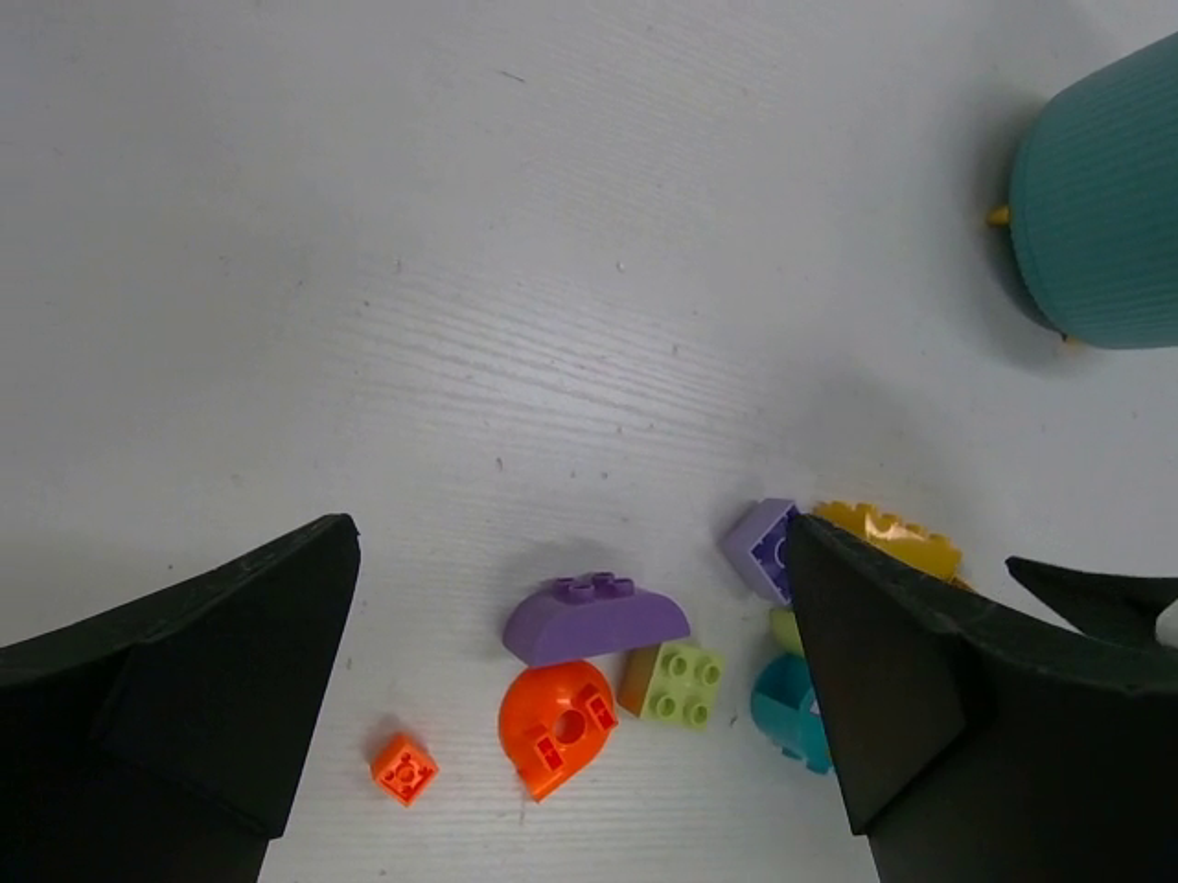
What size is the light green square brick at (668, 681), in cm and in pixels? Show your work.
True span ≈ 3.8 cm
Edges: (627, 670), (717, 694)
Apparent span = √((717 - 627)² + (694 - 670)²) = 93 px
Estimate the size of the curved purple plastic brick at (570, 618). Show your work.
True span ≈ 6.3 cm
Edges: (505, 631), (671, 599)
Apparent span = √((671 - 505)² + (631 - 599)²) = 169 px
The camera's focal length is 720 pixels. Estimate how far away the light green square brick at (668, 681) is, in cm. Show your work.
Distance from the camera = focal length × true span / apparent span = 720 × 3.8 / 93 = 29.4 cm
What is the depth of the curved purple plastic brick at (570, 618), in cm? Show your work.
Distance from the camera = focal length × true span / apparent span = 720 × 6.3 / 169 = 26.8 cm
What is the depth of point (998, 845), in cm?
7.5
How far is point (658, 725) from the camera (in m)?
0.301
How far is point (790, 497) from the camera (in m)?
0.329
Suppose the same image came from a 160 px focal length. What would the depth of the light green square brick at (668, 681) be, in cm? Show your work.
Distance from the camera = focal length × true span / apparent span = 160 × 3.8 / 93 = 6.5 cm
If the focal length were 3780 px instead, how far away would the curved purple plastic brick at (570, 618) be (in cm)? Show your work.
Distance from the camera = focal length × true span / apparent span = 3780 × 6.3 / 169 = 140.9 cm
